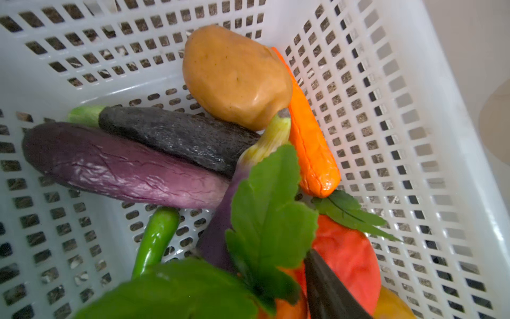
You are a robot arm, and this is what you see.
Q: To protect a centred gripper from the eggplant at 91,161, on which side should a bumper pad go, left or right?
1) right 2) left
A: 2)
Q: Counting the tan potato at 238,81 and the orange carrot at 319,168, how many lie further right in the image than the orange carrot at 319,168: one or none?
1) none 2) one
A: 1)
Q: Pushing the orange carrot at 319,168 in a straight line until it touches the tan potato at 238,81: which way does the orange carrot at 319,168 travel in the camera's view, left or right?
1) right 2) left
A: 2)
